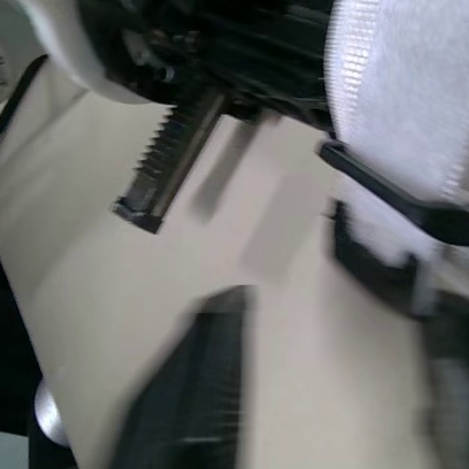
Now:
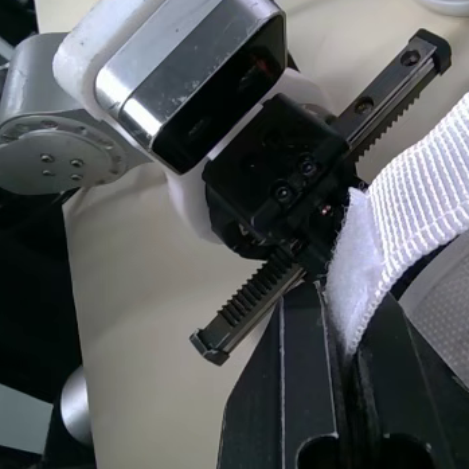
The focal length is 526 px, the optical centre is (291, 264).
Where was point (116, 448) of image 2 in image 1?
[84, 401]
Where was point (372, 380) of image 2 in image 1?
on the gripper
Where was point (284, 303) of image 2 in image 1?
on the gripper
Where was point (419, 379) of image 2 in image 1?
on the gripper
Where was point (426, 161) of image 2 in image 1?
out of view
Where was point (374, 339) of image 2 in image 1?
on the gripper
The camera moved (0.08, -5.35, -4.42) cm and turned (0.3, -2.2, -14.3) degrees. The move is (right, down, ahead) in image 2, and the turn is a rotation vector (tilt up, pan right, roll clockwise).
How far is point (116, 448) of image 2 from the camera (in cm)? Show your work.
In image 1: (84, 401)
Lens distortion: small
With the camera's turn undone = (84, 401) rotated by (-0.3, 2.2, 14.3) degrees = (79, 350)
Disparity in y = 350 - 448 = -98 px
Pixels from centre = 350 - 264 = 86 px
Depth = (focal length · move down - pixels from centre · move ahead) / disparity = (526 · (-5.35) - 86 · (-4.42)) / (-98) = (-2814.1 - (-380.12)) / (-98) = -2433.98 / (-98) = 24.8 cm
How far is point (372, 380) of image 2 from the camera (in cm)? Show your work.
In image 1: it moves with the camera, so can't triangulate
Depth ≈ 6.6 cm
